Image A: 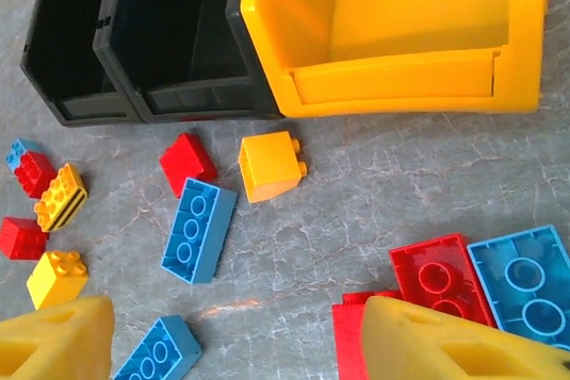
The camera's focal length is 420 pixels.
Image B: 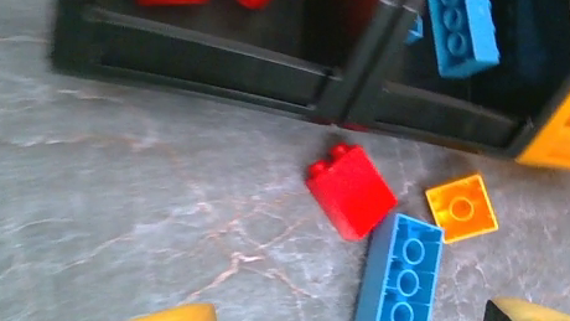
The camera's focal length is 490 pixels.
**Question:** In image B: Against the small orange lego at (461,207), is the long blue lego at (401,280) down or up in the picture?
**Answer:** Down

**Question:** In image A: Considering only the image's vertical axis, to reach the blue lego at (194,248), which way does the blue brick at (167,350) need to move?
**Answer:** Up

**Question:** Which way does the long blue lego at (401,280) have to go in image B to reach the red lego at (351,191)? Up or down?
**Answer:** Up

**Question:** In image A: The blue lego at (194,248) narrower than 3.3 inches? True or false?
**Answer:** True

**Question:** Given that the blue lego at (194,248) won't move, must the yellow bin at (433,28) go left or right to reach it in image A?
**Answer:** Left

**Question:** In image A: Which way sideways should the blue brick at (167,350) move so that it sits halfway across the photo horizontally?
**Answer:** Right

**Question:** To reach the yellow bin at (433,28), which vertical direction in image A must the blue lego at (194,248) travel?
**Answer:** Up

